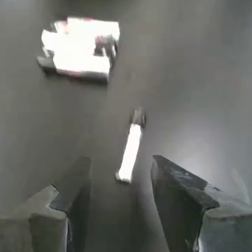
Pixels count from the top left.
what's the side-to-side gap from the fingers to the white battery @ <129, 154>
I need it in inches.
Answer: Right 0.4 in.
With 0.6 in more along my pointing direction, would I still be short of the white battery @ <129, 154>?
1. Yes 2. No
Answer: 1. Yes
